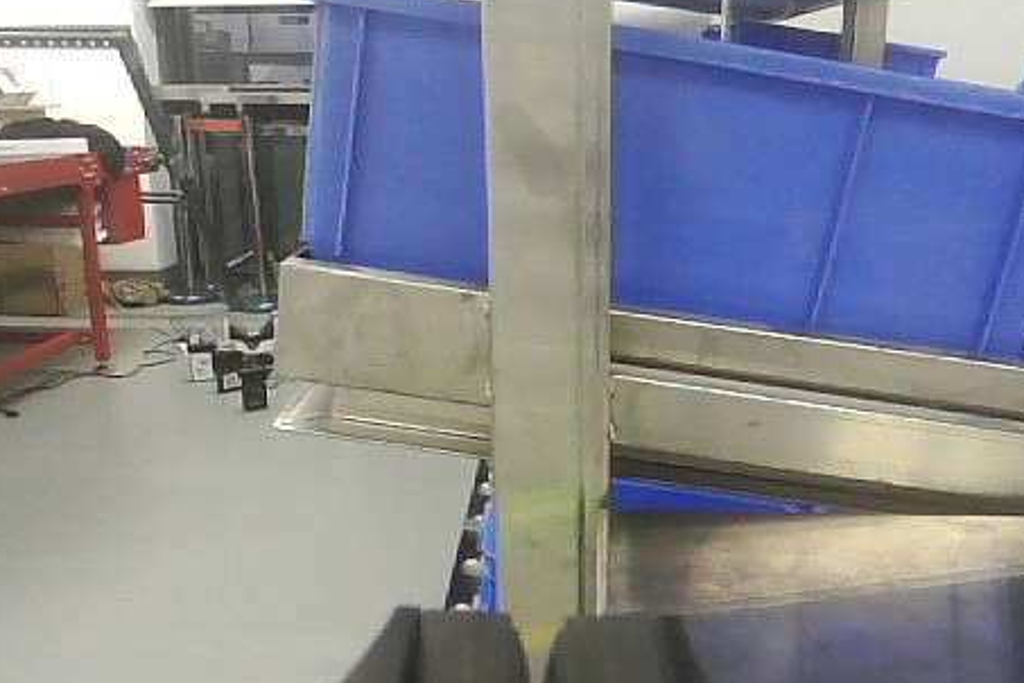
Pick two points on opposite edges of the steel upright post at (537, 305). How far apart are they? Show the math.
Actual size: about 6.3 cm
Opposite edges: (491, 305), (609, 305)
Apparent size = 609 - 491 = 118 px
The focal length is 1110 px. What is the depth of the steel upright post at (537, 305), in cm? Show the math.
Depth = focal length * actual size / apparent size = 1110 * 6.3 / 118 = 59.3 cm
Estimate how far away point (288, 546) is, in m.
2.402
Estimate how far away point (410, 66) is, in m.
0.664
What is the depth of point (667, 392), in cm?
61.8
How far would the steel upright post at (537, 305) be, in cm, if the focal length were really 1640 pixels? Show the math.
Depth = focal length * actual size / apparent size = 1640 * 6.3 / 118 = 87.6 cm
